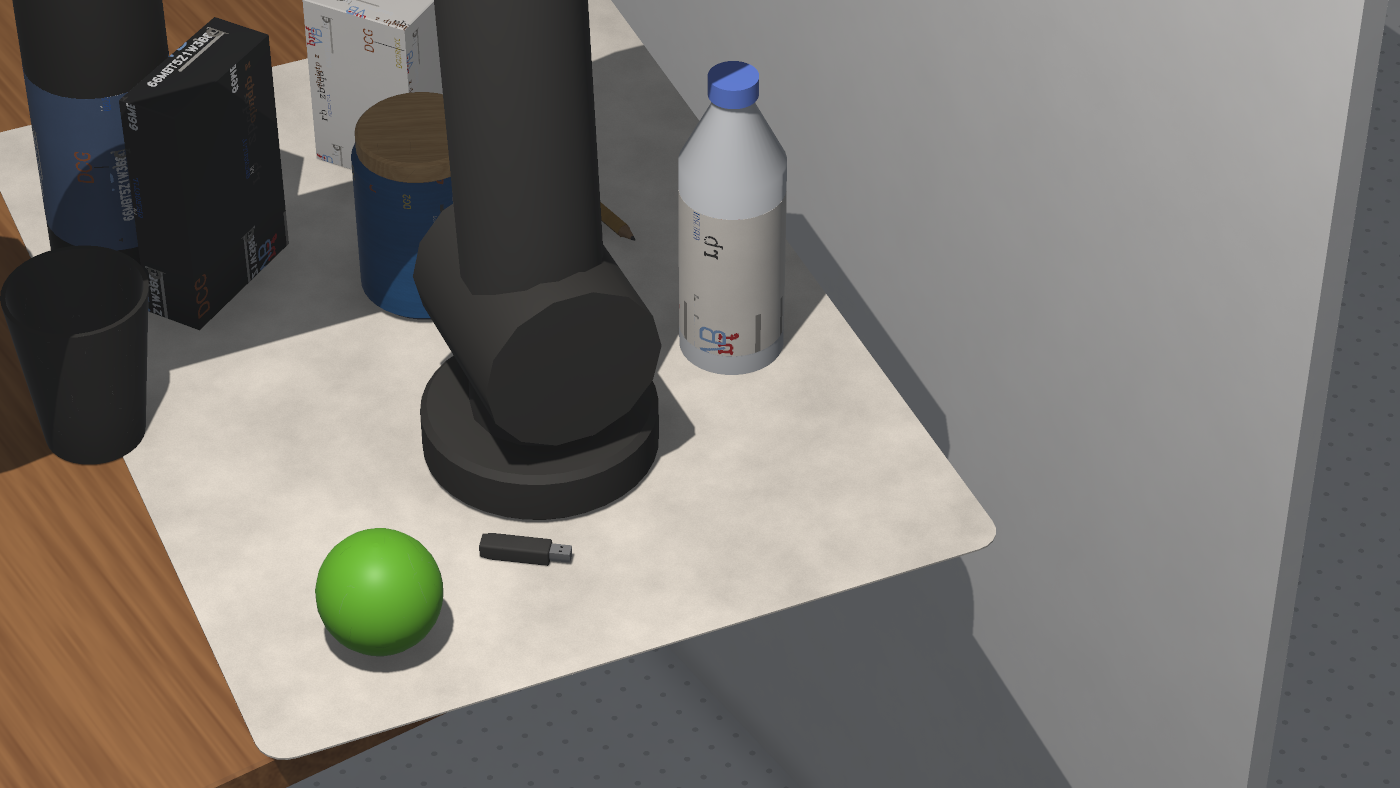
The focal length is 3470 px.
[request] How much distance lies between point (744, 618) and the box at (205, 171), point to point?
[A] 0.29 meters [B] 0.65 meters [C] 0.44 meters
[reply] [C] 0.44 meters
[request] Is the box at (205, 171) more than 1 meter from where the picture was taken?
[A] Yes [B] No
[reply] [A] Yes
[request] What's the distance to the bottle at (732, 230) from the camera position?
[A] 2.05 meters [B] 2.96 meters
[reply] [A] 2.05 meters
